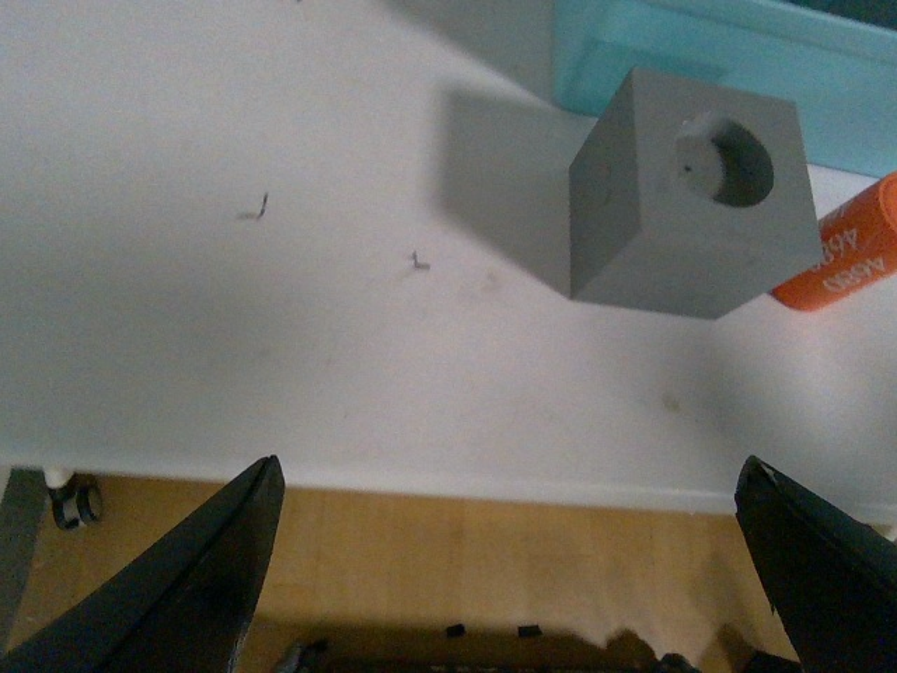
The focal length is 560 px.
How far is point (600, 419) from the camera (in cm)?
29.1
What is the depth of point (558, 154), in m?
0.344
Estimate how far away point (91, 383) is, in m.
0.256
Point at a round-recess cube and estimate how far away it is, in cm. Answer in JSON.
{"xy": [694, 194], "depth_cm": 24.9}
